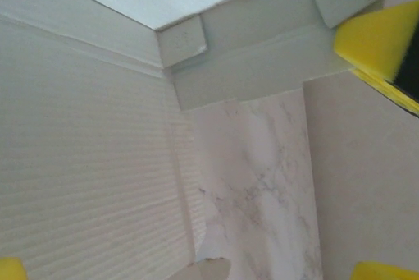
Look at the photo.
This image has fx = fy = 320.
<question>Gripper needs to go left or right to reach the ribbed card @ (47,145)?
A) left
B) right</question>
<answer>A) left</answer>
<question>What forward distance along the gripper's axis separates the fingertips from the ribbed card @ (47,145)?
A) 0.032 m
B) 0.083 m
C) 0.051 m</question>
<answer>C) 0.051 m</answer>
